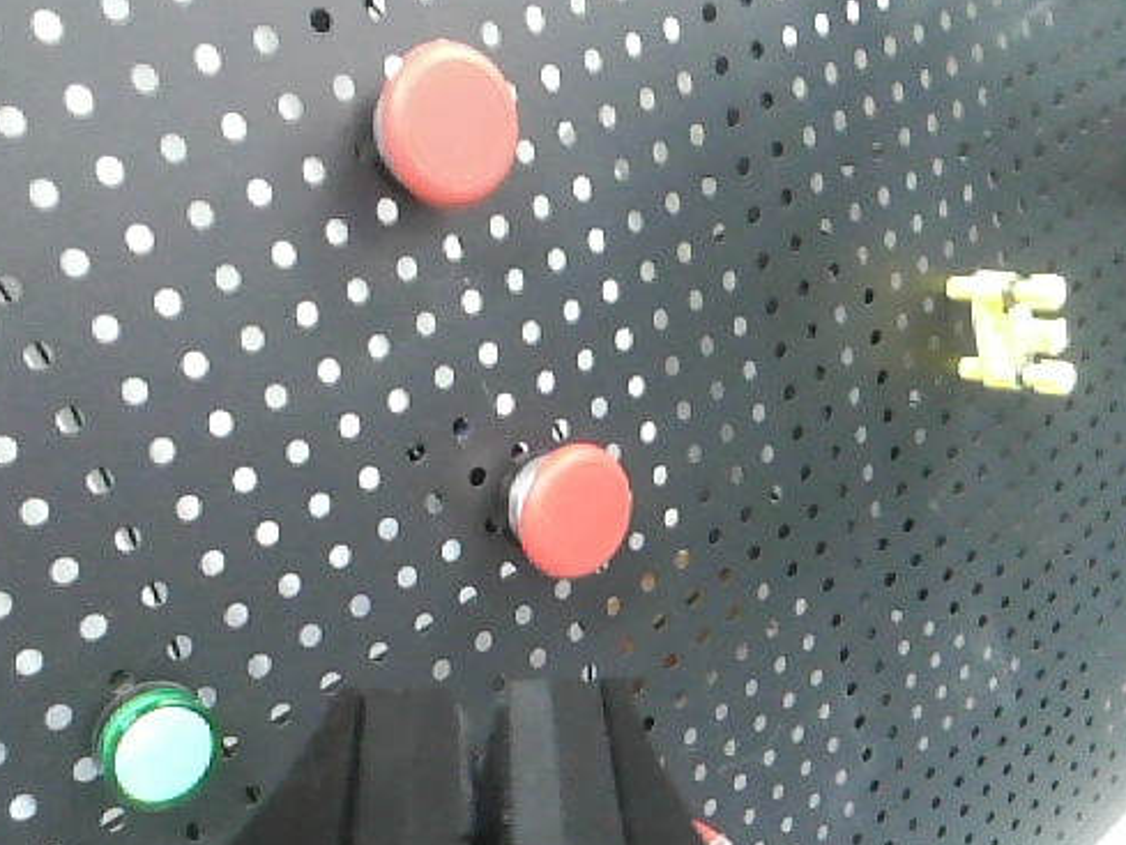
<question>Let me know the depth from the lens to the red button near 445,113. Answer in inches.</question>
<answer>Approx. 10.8 in</answer>
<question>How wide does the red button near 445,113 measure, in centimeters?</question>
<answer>Approx. 3.7 cm</answer>
